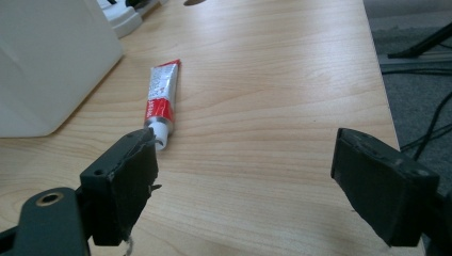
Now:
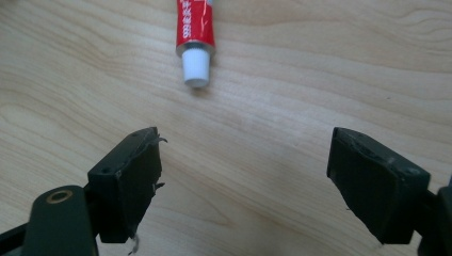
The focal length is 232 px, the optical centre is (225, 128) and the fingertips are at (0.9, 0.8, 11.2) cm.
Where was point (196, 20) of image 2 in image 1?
[156, 107]
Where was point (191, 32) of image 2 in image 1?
[152, 113]
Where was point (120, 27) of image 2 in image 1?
[114, 132]
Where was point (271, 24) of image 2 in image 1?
[214, 104]
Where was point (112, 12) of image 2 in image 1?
[111, 126]
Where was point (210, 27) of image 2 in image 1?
[168, 110]
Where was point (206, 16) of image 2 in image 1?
[163, 104]
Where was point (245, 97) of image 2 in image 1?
[199, 150]
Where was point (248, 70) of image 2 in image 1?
[200, 133]
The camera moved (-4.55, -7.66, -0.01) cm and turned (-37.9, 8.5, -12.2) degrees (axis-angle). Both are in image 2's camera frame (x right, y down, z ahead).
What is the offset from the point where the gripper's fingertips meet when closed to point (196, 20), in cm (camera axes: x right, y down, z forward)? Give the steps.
Same point in image 1: (156, 107)
Lens distortion: small
With the camera's turn undone = (156, 107) rotated by (37.9, -8.5, 12.2) degrees = (108, -129)
Parallax in y = -129 - 20 = -149 px
Pixels from centre = -129 - 128 = -257 px
Depth = (focal length · move down - pixels from centre · move ahead) / parallax = (232 · (-7.66) - (-257) · (-0.01)) / (-149) = (-1777.12 - 2.57) / (-149) = -1779.69 / (-149) = 11.9 cm
Right of the camera = (x - centre x) · depth / focal length = (196 - 225) · 11.9 / 232 = -1.5 cm
Down from the camera = (y - centre y) · depth / focal length = (20 - 128) · 11.9 / 232 = -5.5 cm
From the fingertips = (right, down, depth) - fingertips = (-1.5, -5.5, 11.9) - (0.9, 0.8, 11.2) = (-2.4, -6.3, 0.7) cm
Between the fingers? no
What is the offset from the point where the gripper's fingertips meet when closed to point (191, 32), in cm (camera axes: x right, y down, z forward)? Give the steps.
Same point in image 1: (152, 113)
Lens distortion: small
With the camera's turn undone = (152, 113) rotated by (37.9, -8.5, 12.2) degrees = (103, -118)
Parallax in y = -118 - 32 = -150 px
Pixels from centre = -118 - 128 = -246 px
Depth = (focal length · move down - pixels from centre · move ahead) / parallax = (232 · (-7.66) - (-246) · (-0.01)) / (-150) = (-1777.12 - 2.46) / (-150) = -1779.58 / (-150) = 11.9 cm
Right of the camera = (x - centre x) · depth / focal length = (191 - 225) · 11.9 / 232 = -1.7 cm
Down from the camera = (y - centre y) · depth / focal length = (32 - 128) · 11.9 / 232 = -4.9 cm
From the fingertips = (right, down, depth) - fingertips = (-1.7, -4.9, 11.9) - (0.9, 0.8, 11.2) = (-2.6, -5.7, 0.7) cm
Between the fingers? no
